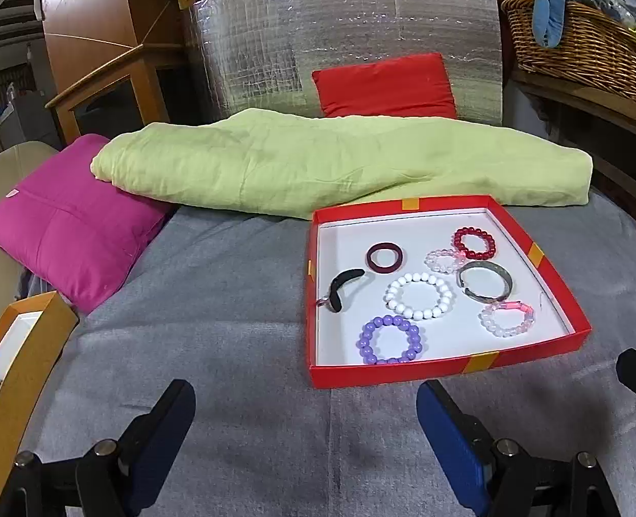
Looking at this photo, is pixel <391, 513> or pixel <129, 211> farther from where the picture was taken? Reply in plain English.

Pixel <129, 211> is further away.

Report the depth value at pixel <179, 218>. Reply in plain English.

Roughly 0.515 meters from the viewpoint.

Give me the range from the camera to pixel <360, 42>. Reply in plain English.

I'd say 0.815 meters.

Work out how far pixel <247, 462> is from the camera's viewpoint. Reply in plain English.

0.192 meters.

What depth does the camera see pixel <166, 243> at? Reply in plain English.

0.482 meters from the camera.

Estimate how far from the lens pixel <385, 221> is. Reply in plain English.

It's about 0.432 meters away.

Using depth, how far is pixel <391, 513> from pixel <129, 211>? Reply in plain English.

It's about 0.549 meters.

